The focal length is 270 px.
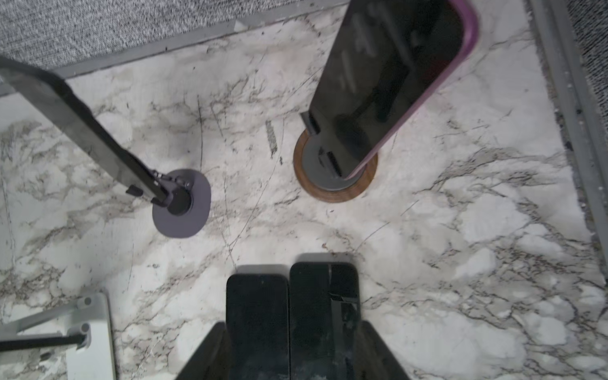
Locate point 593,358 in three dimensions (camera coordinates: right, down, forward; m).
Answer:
(0.239, 0.131, 0.244)

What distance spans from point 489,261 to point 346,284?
13.4 centimetres

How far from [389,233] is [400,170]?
0.208 feet

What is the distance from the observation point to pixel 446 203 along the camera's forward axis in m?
0.282

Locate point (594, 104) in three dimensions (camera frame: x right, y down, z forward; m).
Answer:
(0.319, -0.089, 0.316)

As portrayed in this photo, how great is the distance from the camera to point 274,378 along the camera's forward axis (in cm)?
27.6

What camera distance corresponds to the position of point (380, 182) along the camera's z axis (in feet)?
0.972

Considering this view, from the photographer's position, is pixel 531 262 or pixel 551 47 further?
pixel 551 47

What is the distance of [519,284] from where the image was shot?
0.854ft

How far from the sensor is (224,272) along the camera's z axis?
311 millimetres

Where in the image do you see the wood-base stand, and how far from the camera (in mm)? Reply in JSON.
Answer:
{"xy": [328, 185], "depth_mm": 297}

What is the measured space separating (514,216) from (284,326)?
0.243 metres

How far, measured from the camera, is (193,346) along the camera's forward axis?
304 mm

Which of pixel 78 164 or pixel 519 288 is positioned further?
pixel 78 164

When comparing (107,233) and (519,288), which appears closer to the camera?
(519,288)

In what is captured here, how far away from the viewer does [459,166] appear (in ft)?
0.934

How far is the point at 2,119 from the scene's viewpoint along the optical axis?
425mm

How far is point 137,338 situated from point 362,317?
10.38 inches
